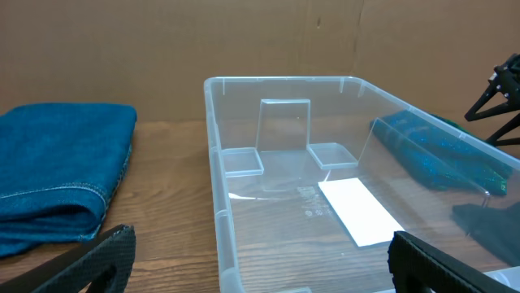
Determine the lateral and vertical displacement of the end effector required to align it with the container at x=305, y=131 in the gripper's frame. Right by 8.2 cm / down by 11.6 cm.
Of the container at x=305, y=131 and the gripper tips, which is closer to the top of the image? The container at x=305, y=131.
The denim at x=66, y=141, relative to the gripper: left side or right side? Left.
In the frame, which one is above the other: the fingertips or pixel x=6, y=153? Pixel x=6, y=153.
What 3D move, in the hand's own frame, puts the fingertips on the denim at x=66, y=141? Left by 28.6 cm / down by 8.8 cm / forward by 27.6 cm.
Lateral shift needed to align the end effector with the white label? Right by 14.3 cm.
